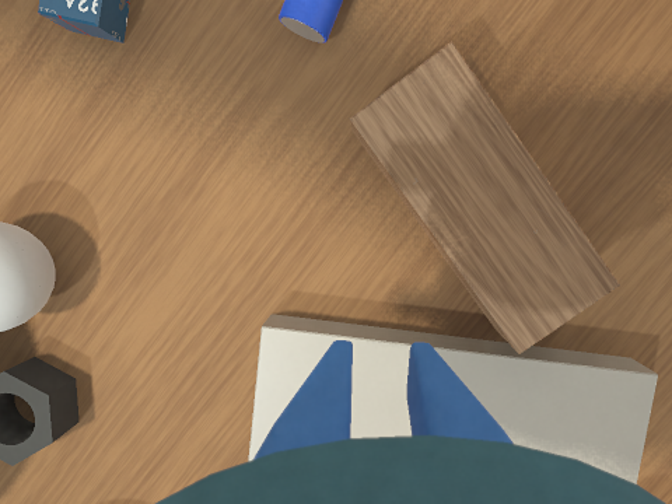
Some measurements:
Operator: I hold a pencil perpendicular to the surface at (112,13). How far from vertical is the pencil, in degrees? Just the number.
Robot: 90
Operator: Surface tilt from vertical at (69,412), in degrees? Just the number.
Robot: 0
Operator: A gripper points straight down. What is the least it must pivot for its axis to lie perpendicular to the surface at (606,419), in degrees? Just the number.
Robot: 0
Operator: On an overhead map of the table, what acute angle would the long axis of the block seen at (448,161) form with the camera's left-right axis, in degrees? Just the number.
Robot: 53
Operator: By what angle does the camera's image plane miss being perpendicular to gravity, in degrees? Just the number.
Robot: 7
